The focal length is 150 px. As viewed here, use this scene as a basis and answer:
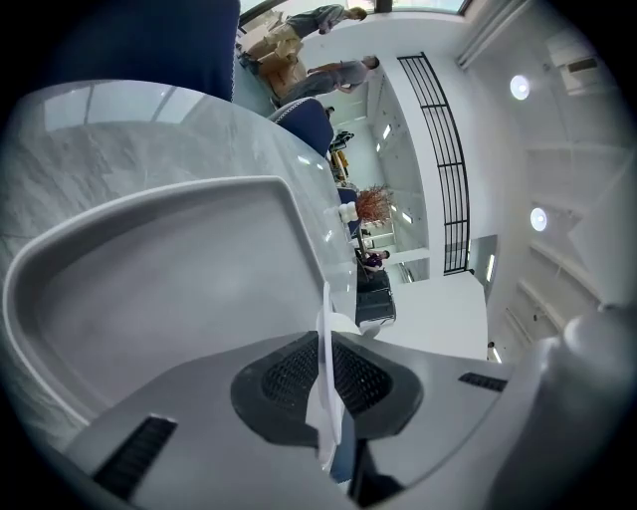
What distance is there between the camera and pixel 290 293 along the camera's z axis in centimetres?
19.1

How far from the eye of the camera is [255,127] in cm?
19.0

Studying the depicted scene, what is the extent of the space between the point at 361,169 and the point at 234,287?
612.7cm

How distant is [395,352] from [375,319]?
3276 millimetres

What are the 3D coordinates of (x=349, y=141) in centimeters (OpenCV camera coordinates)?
(104.3, -417.7, 469.3)

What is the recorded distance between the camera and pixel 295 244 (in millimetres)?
224

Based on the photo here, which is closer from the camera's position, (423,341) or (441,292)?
(423,341)

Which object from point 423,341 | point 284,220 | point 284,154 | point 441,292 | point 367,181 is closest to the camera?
point 284,220

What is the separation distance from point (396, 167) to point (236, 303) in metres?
5.383

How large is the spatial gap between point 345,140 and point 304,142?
5829 mm

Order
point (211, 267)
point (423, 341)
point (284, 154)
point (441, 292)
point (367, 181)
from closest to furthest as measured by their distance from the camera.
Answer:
point (211, 267), point (284, 154), point (423, 341), point (441, 292), point (367, 181)

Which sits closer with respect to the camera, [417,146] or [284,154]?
[284,154]

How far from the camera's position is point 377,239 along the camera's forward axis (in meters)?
5.459

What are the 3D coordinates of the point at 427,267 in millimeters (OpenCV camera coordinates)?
(2994, 324, 3737)

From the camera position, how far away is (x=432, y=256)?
11.649ft

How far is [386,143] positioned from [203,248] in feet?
18.963

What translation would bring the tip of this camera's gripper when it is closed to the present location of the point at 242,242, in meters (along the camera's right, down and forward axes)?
(-0.083, -0.066, 0.024)

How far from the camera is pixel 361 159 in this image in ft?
16.076

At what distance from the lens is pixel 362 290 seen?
337.2 cm

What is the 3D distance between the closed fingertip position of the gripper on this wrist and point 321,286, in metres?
0.158

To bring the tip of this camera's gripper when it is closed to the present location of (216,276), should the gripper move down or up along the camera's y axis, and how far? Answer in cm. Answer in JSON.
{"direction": "up", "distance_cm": 3.7}

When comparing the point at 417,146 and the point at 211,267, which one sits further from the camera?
the point at 417,146

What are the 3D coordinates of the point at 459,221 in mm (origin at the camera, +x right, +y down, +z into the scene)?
(3531, -881, 3009)

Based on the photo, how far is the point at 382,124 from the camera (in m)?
3.597

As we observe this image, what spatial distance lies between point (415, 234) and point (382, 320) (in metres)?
2.860

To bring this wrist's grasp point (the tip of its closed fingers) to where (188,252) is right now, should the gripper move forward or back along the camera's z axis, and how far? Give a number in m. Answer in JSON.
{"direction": "back", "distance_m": 0.025}

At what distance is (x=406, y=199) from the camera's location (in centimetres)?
410.9
